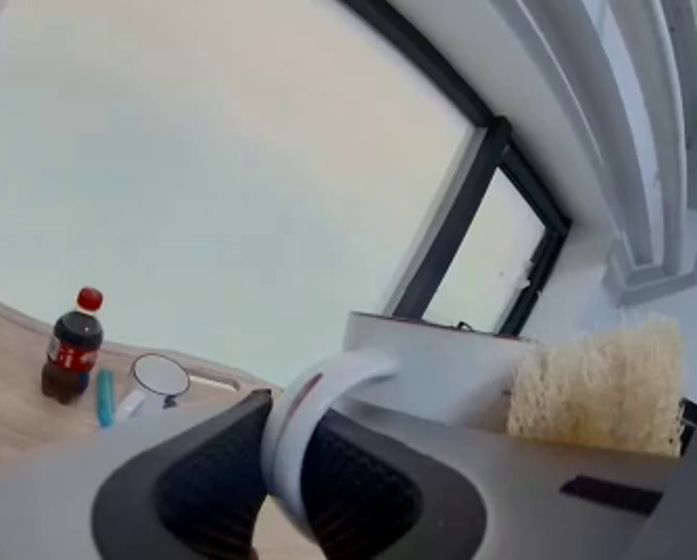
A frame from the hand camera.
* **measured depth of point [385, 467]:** 76 millimetres
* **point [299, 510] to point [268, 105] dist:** 889 millimetres
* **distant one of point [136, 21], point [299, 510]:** Point [136, 21]
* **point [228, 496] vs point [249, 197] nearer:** Point [228, 496]
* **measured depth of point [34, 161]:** 500 millimetres
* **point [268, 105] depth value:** 763 millimetres
